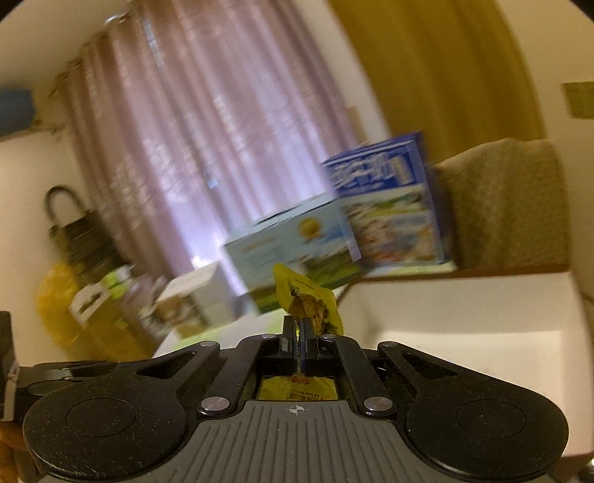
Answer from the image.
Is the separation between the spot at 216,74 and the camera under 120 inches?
yep
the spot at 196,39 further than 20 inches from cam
yep
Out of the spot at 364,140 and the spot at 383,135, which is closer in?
the spot at 383,135
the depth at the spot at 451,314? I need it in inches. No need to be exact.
14 inches
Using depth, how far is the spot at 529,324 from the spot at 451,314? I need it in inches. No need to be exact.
5 inches
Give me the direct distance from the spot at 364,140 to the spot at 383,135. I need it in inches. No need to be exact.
14 inches
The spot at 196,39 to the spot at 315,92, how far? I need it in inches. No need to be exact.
33 inches
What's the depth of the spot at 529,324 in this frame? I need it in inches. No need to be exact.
11 inches
